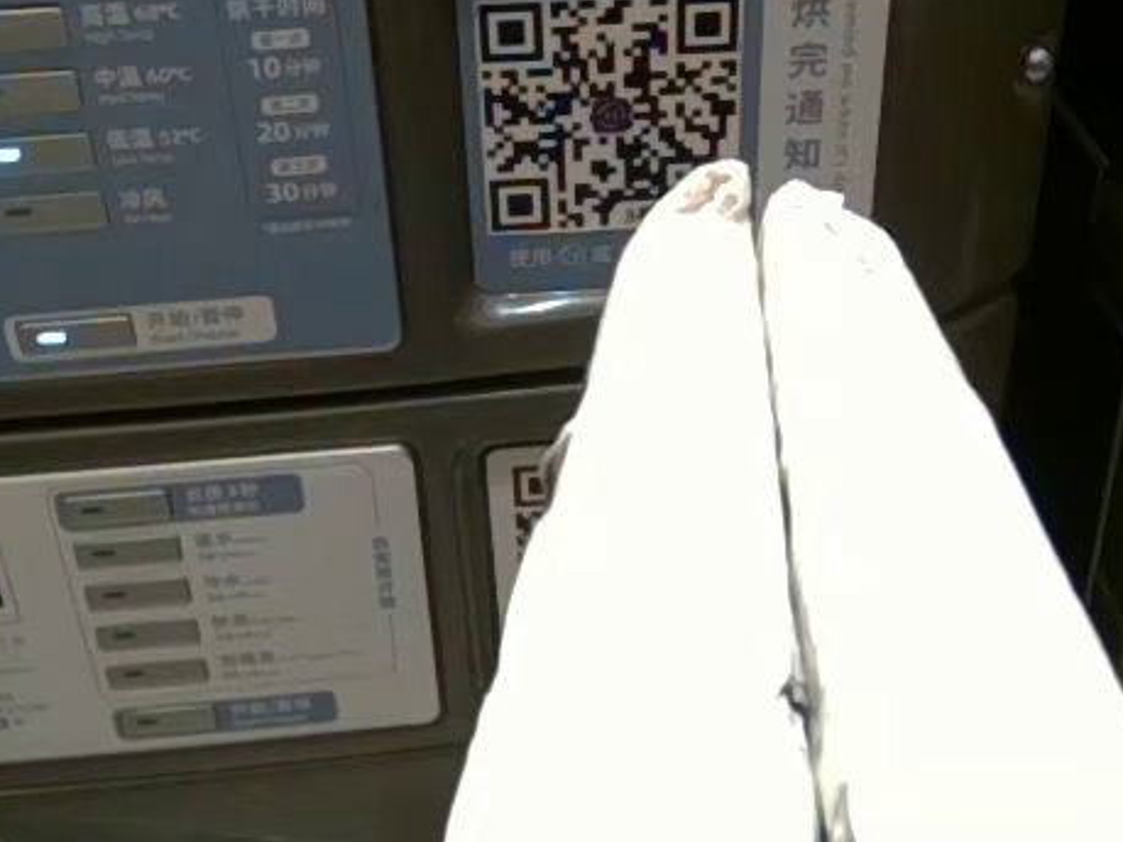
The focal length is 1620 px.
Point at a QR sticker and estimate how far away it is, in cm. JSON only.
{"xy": [612, 79], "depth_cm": 37.9}
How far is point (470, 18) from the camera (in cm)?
36.5
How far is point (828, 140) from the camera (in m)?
0.394
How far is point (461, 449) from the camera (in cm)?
43.1
